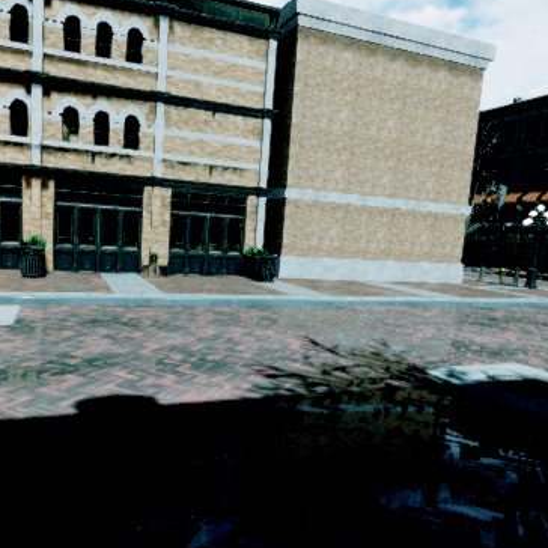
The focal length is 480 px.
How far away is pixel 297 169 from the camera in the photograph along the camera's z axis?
752 inches

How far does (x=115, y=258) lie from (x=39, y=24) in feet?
24.9

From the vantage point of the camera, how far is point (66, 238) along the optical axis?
16.0 m

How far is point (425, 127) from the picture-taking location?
70.2 ft

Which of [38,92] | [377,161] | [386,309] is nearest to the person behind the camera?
[386,309]

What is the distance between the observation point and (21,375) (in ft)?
18.1

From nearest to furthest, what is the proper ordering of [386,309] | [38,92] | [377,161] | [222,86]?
[386,309]
[38,92]
[222,86]
[377,161]

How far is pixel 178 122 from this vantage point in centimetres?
1693

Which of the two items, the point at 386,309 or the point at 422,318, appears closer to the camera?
the point at 422,318

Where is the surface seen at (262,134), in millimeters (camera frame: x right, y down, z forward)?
(-458, -5177, 18160)

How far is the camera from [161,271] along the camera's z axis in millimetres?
17228

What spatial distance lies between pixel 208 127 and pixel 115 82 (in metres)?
3.46

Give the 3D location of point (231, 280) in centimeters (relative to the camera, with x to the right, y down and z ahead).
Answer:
(-153, 24, 1683)

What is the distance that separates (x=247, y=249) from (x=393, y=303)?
245 inches

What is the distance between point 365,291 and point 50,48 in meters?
12.8

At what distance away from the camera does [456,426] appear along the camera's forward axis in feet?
16.8

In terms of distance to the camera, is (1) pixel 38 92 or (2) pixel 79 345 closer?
(2) pixel 79 345

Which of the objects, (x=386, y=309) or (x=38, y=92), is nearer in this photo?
(x=386, y=309)

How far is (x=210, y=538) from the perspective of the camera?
288 centimetres

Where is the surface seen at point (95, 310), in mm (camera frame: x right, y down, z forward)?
(-3797, 784, 9961)

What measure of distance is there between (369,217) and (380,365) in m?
14.0

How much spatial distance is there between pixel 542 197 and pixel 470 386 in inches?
1439

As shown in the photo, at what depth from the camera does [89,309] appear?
33.1ft
